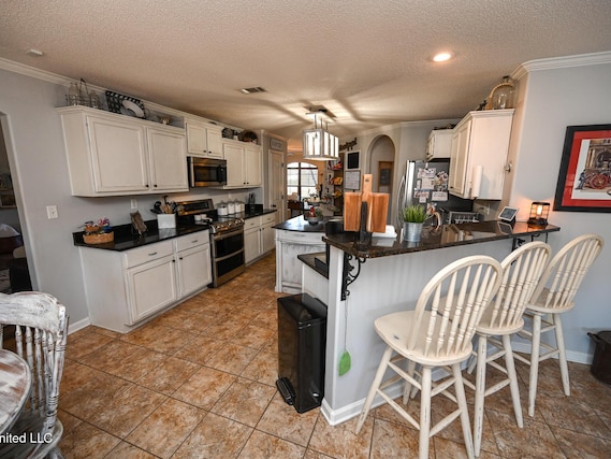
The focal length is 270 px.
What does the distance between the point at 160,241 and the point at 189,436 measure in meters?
1.86

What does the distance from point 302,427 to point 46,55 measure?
317cm

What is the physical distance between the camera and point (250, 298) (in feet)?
11.4

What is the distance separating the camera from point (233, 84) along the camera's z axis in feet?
8.73

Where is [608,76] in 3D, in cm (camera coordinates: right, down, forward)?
(222, -112, 204)

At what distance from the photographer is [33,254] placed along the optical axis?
2386mm

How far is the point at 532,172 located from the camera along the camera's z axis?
90.6 inches

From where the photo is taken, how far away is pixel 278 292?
361 cm

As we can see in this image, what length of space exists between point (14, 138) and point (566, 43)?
4156mm

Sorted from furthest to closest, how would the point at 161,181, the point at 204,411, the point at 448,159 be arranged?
the point at 448,159
the point at 161,181
the point at 204,411

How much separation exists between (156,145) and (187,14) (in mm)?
1876

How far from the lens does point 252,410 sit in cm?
180

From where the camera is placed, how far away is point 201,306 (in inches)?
127

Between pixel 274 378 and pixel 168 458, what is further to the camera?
pixel 274 378

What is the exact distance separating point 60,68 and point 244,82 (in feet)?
4.92

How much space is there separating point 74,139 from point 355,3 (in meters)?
2.64

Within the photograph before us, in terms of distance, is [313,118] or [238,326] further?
[313,118]

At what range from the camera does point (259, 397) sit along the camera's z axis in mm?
1908

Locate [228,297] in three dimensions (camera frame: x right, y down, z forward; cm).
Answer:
(-99, 86, 349)

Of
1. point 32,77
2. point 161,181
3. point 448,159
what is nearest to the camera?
point 32,77

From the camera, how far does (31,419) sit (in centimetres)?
118

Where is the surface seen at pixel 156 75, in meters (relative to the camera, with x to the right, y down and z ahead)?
(-1.33, -1.37, 2.42)

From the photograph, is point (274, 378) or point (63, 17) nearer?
point (63, 17)
